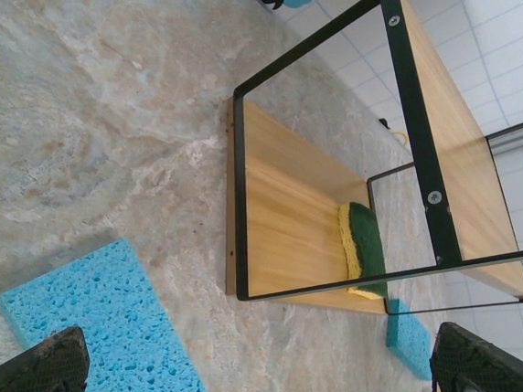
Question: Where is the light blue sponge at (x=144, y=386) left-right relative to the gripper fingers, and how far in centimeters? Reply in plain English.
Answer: For the light blue sponge at (x=144, y=386): 6.7cm left.

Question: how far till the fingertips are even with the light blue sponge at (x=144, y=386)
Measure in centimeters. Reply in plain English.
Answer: Approximately 7.3cm.

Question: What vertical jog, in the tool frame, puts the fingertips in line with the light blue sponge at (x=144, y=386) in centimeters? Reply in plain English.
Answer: Shift 11.2cm down to line up.

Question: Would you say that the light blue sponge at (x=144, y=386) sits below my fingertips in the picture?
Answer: Yes.

